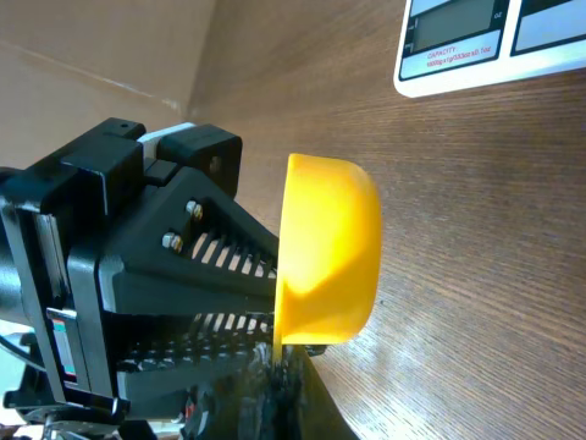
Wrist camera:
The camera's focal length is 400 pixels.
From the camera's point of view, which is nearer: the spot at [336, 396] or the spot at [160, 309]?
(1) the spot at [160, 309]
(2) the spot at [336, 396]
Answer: (1) the spot at [160, 309]
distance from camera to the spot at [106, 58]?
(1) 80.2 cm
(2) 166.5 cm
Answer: (1) 80.2 cm
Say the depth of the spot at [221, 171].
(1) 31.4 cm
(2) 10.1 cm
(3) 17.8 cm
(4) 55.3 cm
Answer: (3) 17.8 cm
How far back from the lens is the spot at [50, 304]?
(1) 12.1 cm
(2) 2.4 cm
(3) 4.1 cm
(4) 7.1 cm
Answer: (1) 12.1 cm
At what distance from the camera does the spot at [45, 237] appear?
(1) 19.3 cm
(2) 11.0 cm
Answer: (2) 11.0 cm
